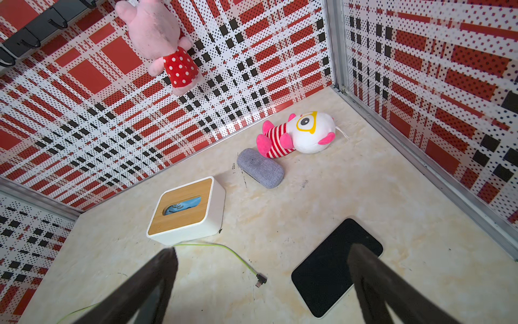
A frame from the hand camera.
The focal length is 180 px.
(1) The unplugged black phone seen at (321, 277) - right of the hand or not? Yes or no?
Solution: yes
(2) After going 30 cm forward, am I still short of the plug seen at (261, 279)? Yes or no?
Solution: no
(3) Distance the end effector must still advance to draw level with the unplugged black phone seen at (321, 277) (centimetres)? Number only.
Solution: 12.1
